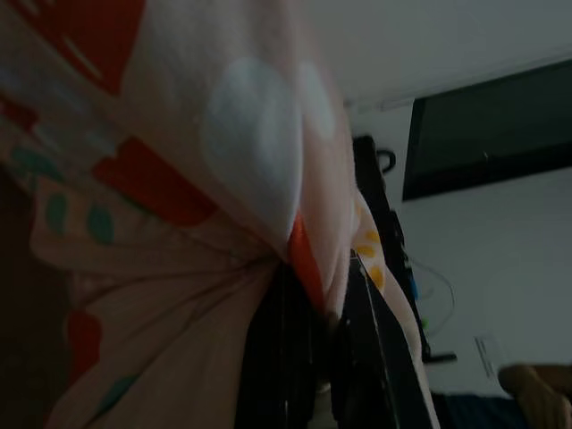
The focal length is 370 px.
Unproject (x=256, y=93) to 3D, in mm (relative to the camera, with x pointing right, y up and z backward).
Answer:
(-6, 21, -64)

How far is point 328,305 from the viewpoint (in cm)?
7.9

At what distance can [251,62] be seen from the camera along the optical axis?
0.06m

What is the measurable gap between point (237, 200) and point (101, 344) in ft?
0.24

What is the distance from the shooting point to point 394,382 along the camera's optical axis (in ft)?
0.21

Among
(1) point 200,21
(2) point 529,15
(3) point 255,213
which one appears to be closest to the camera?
(1) point 200,21

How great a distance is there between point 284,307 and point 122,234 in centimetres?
6.6

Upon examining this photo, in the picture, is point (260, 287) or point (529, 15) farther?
point (529, 15)

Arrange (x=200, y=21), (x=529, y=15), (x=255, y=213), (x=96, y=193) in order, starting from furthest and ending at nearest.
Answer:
(x=529, y=15), (x=96, y=193), (x=255, y=213), (x=200, y=21)

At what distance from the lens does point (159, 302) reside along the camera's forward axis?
0.371 ft

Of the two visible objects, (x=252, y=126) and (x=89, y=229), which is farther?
(x=89, y=229)

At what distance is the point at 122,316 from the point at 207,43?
9.2 cm

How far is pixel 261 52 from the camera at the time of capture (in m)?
0.06

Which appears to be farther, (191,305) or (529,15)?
(529,15)

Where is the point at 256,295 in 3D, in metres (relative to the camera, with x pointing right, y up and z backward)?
(-0.008, -0.020, -0.090)

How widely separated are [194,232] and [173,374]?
0.127ft

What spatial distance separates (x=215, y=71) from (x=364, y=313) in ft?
0.18

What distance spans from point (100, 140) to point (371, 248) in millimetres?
89

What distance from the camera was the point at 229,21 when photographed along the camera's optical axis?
0.06 m

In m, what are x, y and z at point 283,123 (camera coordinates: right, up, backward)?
(-0.001, 0.016, -0.067)

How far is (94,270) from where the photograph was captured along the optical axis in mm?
121

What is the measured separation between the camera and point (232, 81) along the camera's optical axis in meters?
0.06

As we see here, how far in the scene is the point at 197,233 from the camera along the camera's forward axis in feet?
0.35
